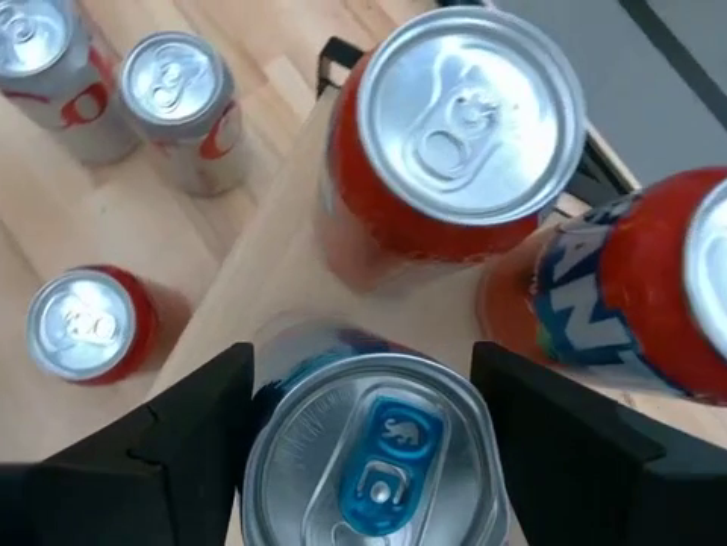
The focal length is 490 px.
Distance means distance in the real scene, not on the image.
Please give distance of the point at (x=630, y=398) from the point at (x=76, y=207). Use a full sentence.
The point at (x=630, y=398) and the point at (x=76, y=207) are 0.453m apart.
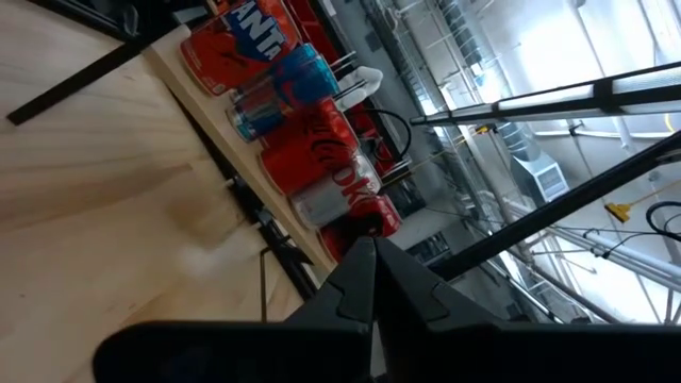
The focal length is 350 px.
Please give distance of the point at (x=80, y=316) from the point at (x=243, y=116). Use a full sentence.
The point at (x=80, y=316) and the point at (x=243, y=116) are 0.257m apart.
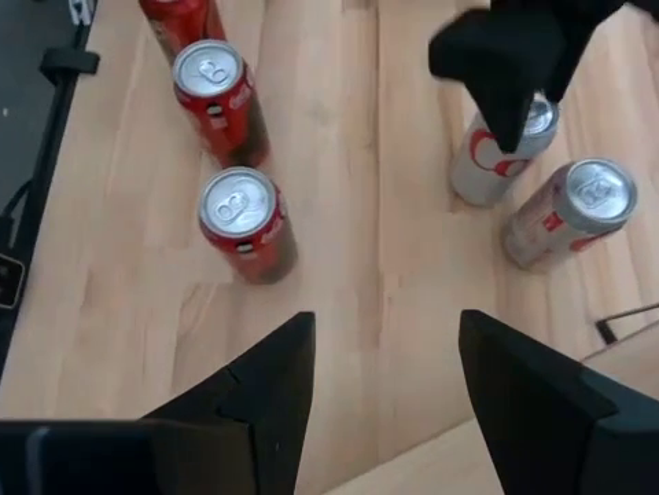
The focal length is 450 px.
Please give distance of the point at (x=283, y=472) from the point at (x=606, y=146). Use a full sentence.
The point at (x=283, y=472) and the point at (x=606, y=146) are 0.524m apart.
